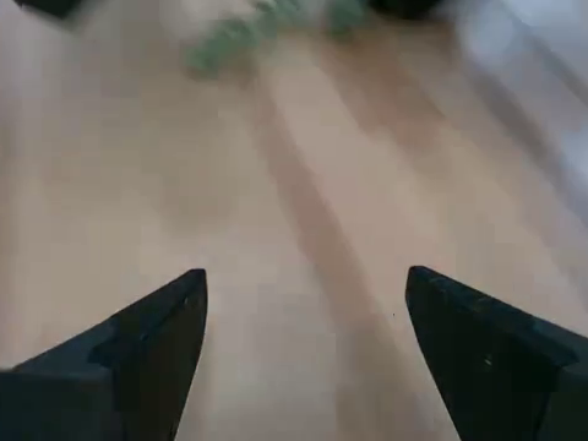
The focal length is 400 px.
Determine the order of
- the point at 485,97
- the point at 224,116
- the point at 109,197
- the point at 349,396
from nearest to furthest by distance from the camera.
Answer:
1. the point at 349,396
2. the point at 109,197
3. the point at 224,116
4. the point at 485,97

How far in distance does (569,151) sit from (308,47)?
127 millimetres

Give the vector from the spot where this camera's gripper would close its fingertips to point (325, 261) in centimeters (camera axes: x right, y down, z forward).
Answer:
(0.5, -0.4, 2.7)

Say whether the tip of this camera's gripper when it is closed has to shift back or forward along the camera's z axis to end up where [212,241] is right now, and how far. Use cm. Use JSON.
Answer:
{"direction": "forward", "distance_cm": 2.4}

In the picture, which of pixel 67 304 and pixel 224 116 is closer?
pixel 67 304

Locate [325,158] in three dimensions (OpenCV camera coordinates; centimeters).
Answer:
(1.2, -2.4, 15.9)

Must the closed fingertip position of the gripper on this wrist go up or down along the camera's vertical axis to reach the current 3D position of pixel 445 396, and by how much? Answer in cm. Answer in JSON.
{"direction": "down", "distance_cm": 2.2}

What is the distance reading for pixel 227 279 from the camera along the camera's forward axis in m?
0.128

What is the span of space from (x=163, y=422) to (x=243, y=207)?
3.16 inches

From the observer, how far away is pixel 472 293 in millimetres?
92

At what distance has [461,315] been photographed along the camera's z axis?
84 millimetres

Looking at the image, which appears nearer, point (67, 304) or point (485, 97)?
point (67, 304)

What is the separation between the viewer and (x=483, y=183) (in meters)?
0.164

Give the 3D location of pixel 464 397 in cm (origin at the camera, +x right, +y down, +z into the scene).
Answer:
(3.5, 3.7, 8.4)

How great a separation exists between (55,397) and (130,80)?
15.3 cm

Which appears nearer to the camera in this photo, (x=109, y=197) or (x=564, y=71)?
(x=109, y=197)

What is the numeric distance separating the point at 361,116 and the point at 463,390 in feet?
0.393

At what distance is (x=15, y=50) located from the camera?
16.6cm

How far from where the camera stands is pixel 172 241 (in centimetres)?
13.2

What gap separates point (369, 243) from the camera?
14.2cm

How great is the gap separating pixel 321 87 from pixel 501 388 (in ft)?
0.465

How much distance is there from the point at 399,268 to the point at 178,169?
8.7 cm

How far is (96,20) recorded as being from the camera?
0.183m

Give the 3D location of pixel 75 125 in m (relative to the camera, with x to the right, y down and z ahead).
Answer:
(-0.085, -0.037, 0.151)

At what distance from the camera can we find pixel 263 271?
0.131m

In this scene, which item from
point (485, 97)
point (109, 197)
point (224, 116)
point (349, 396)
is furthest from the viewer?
point (485, 97)

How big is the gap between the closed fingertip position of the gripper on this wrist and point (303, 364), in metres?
0.026
